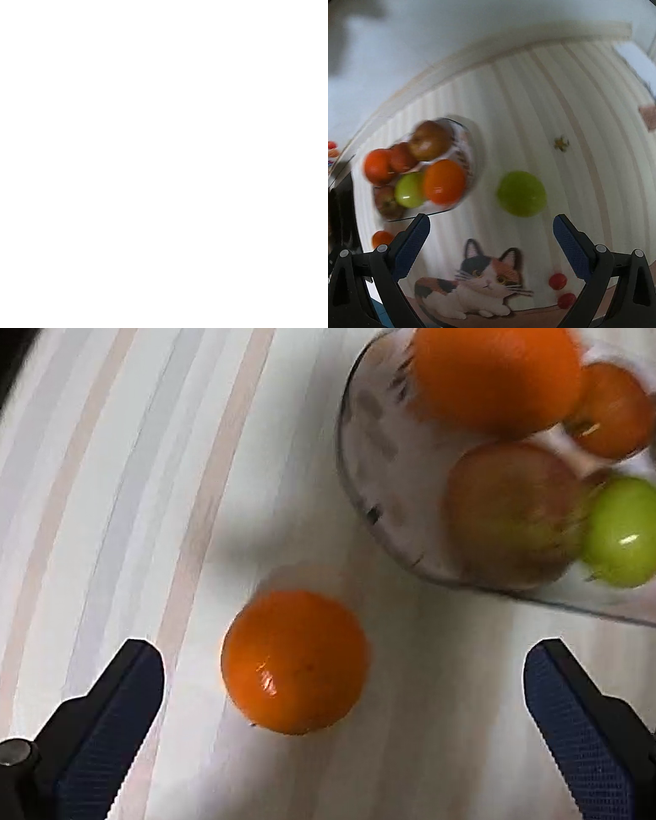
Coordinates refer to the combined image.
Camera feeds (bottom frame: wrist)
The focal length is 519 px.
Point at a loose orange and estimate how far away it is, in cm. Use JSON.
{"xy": [296, 659], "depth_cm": 19.4}
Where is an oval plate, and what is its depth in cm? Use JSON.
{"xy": [362, 452], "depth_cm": 25.1}
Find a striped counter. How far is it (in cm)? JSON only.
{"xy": [136, 433], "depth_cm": 26.9}
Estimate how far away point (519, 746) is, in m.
0.234
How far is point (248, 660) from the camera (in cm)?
19.5
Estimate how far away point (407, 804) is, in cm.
22.2
